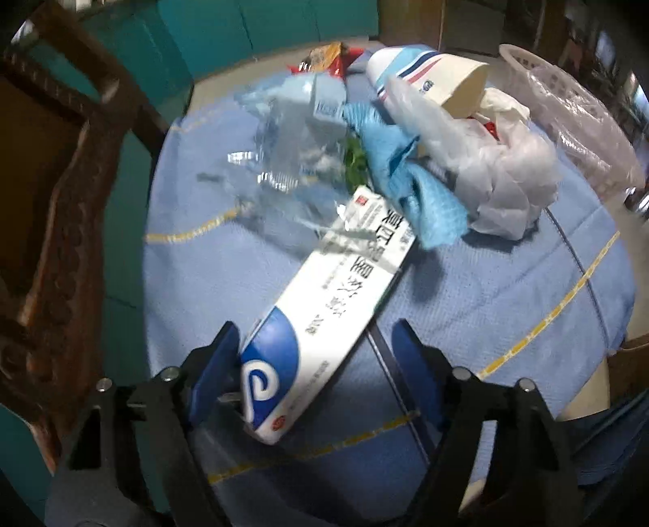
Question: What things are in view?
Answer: White and blue box, paper cup, plastic bags and wrappers, light blue cloth, table, carved wooden chair, gripper

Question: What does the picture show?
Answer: A gripper reaches toward a white and blue box on a round table covered in blue fabric, with crumpled plastic, a paper cup and a blue cloth piled behind it.

Question: Range to the spot at pixel (146,125) (cm)?
Answer: 18.3

Question: Estimate depth: the blue cloth located at (406,174). I need it in cm.
Answer: 9.8

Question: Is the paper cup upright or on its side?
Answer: On its side

